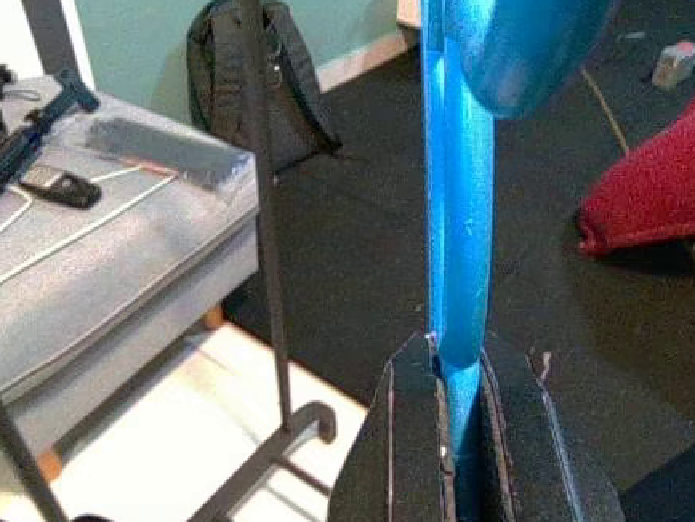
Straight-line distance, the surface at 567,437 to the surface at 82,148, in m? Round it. Straight line: 0.99 metres.
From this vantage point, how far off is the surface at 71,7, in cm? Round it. 115 centimetres, roughly.
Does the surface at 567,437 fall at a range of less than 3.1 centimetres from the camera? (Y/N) N
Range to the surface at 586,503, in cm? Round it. Maybe 7 centimetres.
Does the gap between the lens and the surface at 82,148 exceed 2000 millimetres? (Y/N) N
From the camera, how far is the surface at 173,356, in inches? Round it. About 43 inches from the camera.
